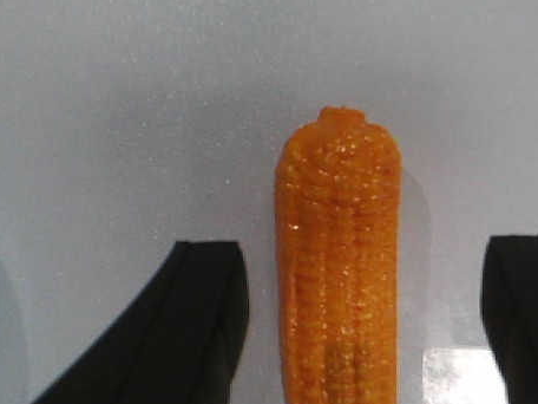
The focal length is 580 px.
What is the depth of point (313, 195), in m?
0.193
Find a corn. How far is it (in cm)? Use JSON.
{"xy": [338, 170], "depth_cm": 19.4}
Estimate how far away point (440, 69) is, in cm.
24.1
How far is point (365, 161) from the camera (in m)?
0.197
